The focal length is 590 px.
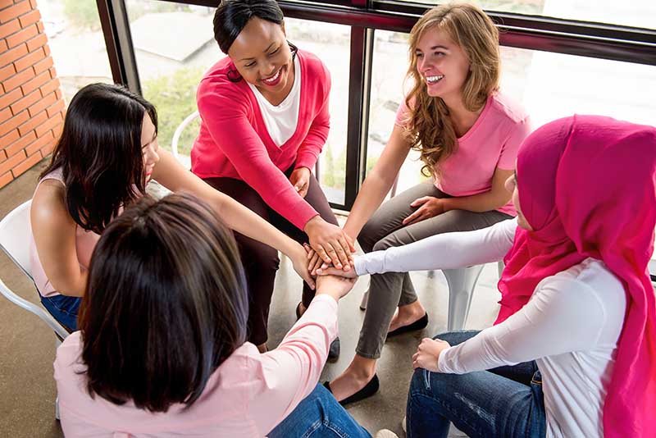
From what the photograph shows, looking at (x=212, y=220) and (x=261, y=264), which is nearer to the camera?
(x=212, y=220)

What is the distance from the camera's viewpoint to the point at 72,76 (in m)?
3.21

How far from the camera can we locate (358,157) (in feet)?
8.61

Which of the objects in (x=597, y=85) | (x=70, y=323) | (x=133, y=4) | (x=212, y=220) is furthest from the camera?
(x=133, y=4)

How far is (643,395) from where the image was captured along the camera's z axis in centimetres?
122

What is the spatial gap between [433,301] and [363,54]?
1.03 m

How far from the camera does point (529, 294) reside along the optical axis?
1.42 metres

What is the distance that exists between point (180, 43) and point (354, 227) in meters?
1.38

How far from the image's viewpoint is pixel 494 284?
2488 millimetres

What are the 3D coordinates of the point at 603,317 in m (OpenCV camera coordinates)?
(0.54, 0.19, 1.17)

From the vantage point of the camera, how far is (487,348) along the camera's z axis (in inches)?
52.6

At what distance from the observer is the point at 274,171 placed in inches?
75.2

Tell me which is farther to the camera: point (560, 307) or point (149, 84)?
point (149, 84)

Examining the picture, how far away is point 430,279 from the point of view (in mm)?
2508

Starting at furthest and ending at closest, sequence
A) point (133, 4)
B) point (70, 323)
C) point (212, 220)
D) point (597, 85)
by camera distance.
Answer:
point (133, 4) > point (597, 85) > point (70, 323) > point (212, 220)

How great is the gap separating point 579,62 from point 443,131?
0.68 meters

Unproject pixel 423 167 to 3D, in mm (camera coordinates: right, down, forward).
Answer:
(330, -177, 2047)

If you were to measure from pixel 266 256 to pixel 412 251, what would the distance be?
0.49 m

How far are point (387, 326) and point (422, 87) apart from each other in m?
0.79

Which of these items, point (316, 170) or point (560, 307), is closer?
point (560, 307)

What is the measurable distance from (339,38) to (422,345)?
4.59 ft

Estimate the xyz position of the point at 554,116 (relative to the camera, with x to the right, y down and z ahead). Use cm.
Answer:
(90, -41, 236)

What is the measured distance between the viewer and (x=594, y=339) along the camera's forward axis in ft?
3.89
